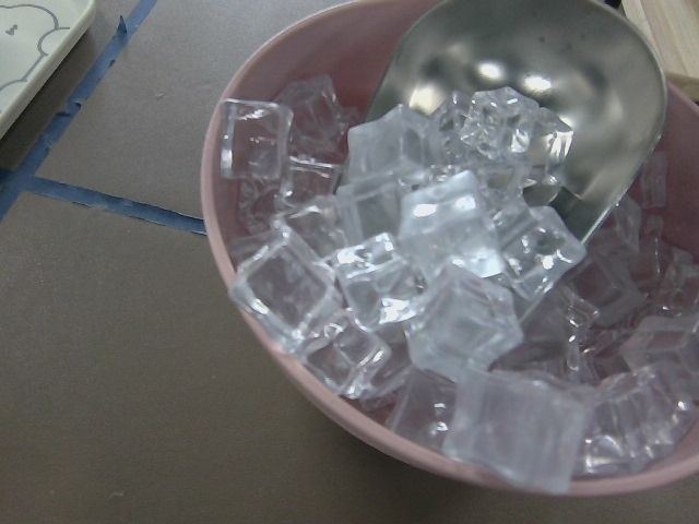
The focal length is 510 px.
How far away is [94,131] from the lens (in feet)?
0.92

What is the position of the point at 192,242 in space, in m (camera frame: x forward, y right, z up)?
(0.253, -0.078, 0.011)

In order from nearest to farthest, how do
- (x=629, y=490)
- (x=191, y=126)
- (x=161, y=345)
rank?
(x=629, y=490)
(x=161, y=345)
(x=191, y=126)

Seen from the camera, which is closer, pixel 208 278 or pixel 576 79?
pixel 576 79

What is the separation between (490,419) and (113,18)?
33.9cm

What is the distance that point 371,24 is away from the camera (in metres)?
0.22

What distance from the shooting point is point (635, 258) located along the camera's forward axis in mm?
208

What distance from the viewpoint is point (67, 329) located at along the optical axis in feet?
0.73

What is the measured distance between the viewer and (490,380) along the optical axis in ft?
0.44

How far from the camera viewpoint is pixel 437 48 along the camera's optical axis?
21.1 cm

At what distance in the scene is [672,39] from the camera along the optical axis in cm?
38.0

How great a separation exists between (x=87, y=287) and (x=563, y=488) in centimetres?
20.9

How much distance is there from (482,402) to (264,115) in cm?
12.5

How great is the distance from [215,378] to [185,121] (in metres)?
0.15

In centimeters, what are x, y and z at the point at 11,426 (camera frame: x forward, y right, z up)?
(20.0, -13.4, -6.4)

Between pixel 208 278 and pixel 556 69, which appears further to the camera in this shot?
pixel 208 278

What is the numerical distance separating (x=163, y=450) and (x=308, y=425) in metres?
0.06

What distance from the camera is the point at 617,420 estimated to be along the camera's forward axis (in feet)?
0.50

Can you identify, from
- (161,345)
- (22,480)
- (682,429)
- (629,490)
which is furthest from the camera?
(161,345)

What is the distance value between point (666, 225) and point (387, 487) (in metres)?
0.16

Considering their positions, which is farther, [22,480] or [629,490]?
[22,480]

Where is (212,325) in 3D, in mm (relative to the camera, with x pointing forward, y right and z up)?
(233, -63, -28)

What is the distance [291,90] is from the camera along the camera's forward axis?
204 millimetres
